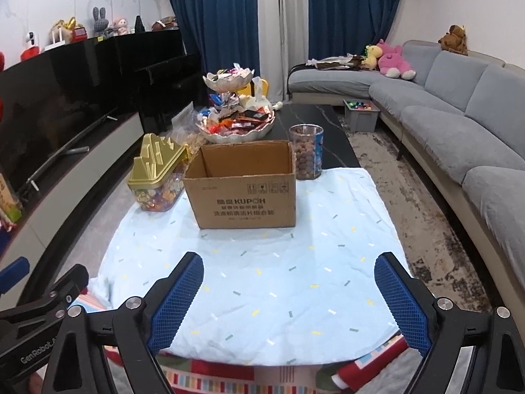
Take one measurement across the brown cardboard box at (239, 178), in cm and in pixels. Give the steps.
Physical size ≈ 20.5 cm
Opposite edges: (238, 144), (241, 228)
Size in pixels = √((241 - 238)² + (228 - 144)²) = 84 px
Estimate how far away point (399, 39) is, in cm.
237.4
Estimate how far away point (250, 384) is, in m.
0.354
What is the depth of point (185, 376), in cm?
32.8
